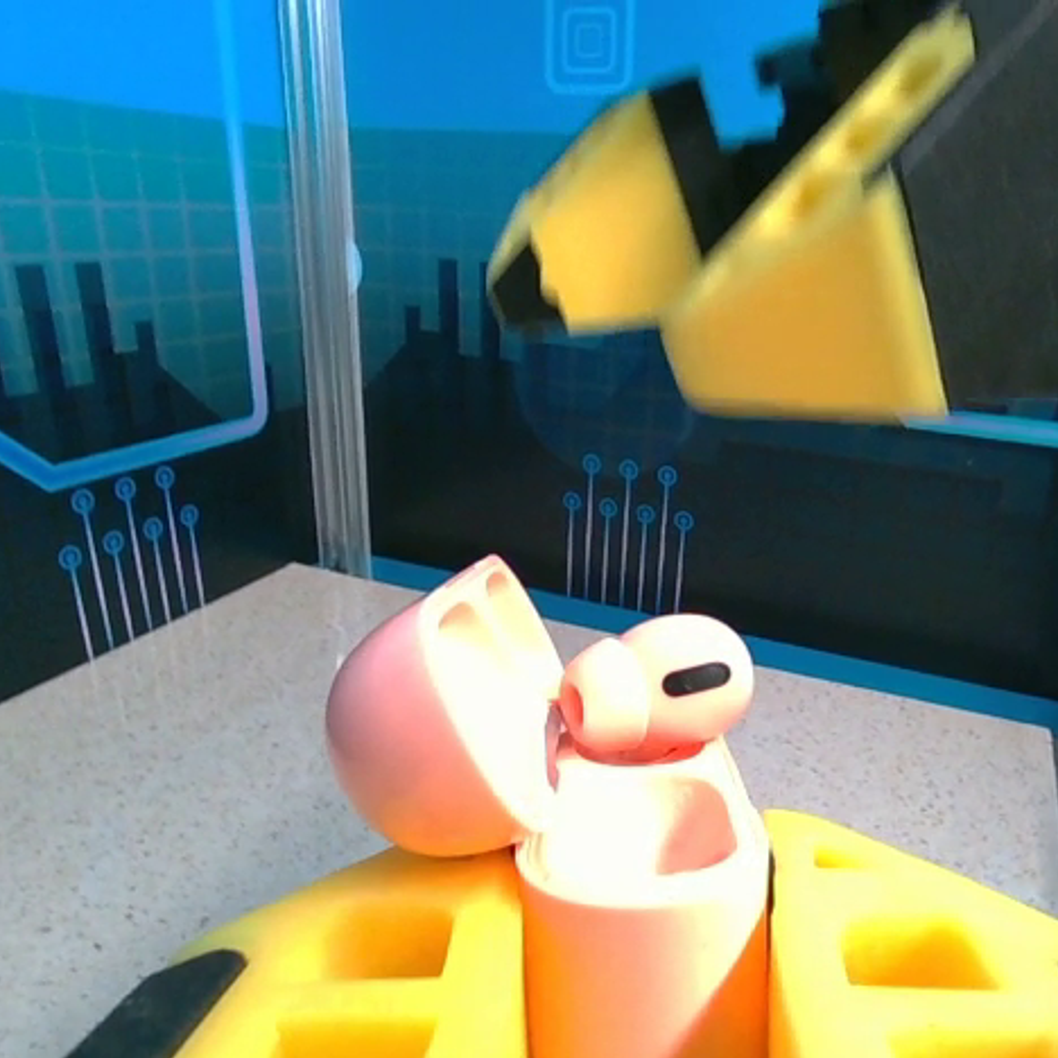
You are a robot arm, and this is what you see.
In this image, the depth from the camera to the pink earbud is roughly 0.100 m.
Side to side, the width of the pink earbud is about 0.015 m.
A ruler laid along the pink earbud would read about 0.023 m.
